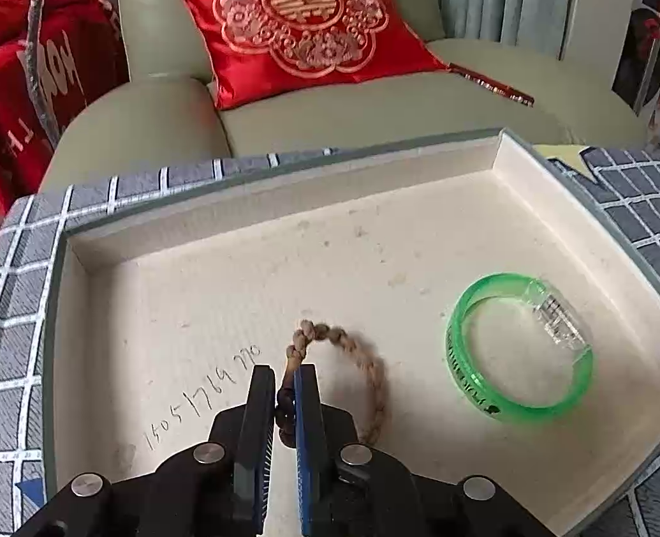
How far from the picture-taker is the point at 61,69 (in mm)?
659

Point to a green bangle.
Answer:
(518, 346)

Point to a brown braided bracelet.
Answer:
(346, 350)

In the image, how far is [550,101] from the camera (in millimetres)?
552

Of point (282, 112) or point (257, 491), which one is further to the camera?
point (282, 112)

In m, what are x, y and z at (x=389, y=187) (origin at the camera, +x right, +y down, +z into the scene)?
(0.038, -0.051, 0.243)

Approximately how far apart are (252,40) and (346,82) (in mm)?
170

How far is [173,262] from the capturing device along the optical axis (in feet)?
0.665

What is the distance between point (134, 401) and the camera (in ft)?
0.486

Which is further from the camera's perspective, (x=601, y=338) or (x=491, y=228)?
(x=491, y=228)

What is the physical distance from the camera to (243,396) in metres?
0.154

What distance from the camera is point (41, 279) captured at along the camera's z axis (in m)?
0.198

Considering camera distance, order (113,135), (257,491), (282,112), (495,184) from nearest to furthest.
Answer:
(257,491), (495,184), (113,135), (282,112)

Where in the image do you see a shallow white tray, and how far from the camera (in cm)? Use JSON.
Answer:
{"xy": [78, 248], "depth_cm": 18.1}

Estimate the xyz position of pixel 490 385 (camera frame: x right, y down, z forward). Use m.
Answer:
(0.072, 0.050, 0.158)

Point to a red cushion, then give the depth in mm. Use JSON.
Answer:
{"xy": [301, 18], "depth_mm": 570}

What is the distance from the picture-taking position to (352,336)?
0.575ft

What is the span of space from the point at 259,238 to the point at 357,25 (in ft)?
1.851

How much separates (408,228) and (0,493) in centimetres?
25.9

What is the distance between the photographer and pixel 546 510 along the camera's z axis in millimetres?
120

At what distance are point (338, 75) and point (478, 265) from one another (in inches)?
19.53
